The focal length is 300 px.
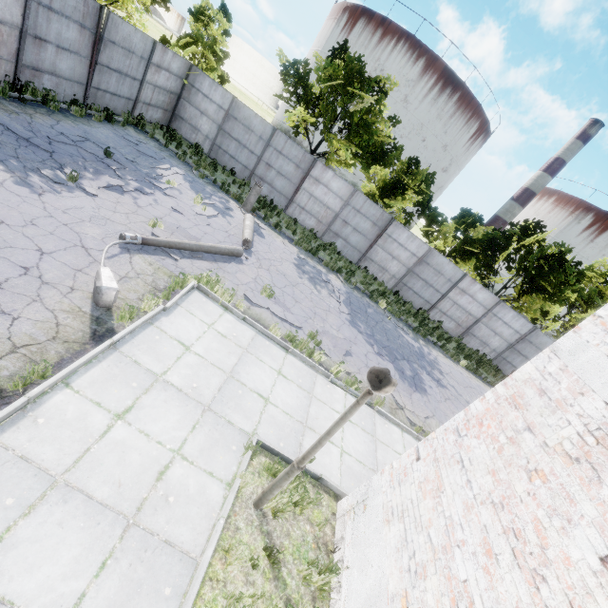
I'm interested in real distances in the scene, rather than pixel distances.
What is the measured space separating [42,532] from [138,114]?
61.4 feet

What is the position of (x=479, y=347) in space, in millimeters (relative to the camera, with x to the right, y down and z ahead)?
(12009, 2961, 20828)

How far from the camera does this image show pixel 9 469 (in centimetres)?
347

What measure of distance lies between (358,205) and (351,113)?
16.3ft

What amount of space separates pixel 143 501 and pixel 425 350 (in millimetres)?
14004

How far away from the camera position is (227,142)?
18422mm

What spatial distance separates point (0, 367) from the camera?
417 cm

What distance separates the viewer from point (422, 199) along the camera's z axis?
80.0 ft

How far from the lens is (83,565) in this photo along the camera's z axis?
3.25 meters

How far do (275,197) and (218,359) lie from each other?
48.9 ft

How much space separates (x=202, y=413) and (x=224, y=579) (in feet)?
7.69

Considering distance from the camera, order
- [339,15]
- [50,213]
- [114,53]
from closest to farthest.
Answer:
[50,213] → [114,53] → [339,15]

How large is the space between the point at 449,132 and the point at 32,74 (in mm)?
81936

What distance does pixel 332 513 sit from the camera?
17.9 feet

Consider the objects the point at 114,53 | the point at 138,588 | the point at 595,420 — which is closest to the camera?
the point at 595,420

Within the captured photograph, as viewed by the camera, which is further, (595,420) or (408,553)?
(408,553)

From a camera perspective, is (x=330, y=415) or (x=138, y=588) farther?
(x=330, y=415)

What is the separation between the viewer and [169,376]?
5.61m

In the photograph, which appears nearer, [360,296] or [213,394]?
[213,394]

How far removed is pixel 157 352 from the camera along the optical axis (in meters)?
5.84

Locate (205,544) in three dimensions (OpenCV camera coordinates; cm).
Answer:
(-130, 318, 402)

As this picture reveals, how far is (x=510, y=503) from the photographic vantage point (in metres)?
3.10

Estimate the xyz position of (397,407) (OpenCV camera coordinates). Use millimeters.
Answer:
(2939, 3237, 9547)
